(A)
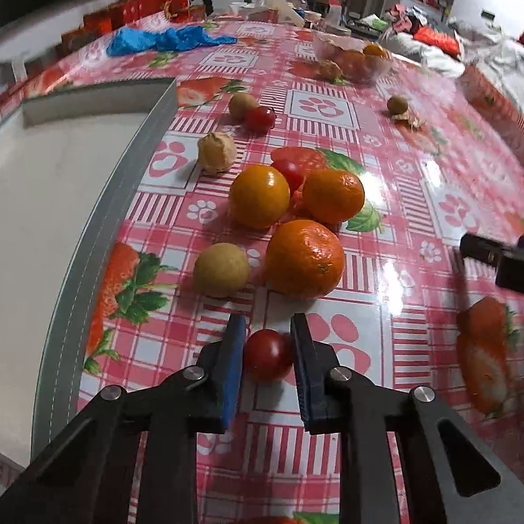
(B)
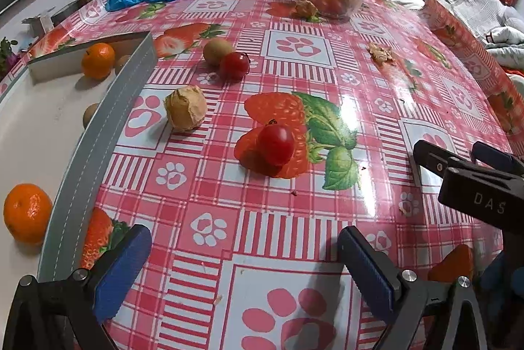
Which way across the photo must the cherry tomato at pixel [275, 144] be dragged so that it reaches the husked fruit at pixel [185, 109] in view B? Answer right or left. left
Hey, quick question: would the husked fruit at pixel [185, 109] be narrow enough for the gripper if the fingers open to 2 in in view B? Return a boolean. True
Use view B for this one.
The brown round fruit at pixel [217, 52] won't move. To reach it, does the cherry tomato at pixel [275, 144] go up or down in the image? up
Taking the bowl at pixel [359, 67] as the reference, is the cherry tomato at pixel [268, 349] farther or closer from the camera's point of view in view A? closer
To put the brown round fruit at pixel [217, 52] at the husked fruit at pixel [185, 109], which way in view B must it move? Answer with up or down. down
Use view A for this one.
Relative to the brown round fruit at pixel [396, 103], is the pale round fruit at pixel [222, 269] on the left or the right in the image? left
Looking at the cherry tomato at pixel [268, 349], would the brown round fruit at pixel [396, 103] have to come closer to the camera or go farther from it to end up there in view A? closer
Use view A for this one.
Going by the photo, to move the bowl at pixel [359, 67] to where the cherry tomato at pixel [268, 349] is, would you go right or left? left
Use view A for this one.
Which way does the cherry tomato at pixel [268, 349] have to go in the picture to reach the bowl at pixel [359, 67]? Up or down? up
